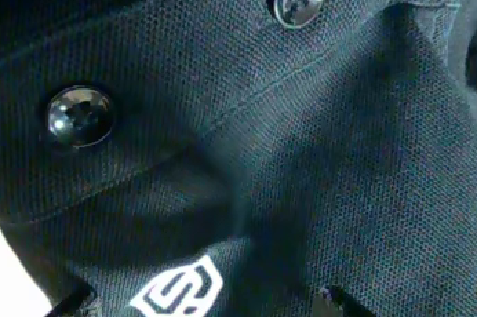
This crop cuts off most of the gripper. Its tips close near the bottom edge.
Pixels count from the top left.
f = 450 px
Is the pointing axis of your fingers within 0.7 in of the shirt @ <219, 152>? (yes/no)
No

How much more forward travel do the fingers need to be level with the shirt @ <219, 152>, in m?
0.011 m

